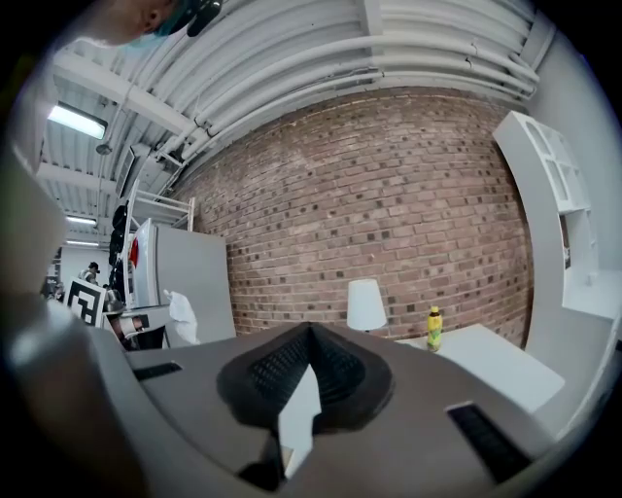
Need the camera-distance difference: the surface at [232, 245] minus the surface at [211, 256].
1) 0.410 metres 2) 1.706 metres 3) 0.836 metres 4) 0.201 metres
4
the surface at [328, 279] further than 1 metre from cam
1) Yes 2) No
2
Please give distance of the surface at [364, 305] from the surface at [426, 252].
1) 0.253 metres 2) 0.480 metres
2
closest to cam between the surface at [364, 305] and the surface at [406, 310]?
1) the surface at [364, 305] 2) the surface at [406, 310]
1
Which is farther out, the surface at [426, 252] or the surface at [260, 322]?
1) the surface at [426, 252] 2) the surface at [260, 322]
2
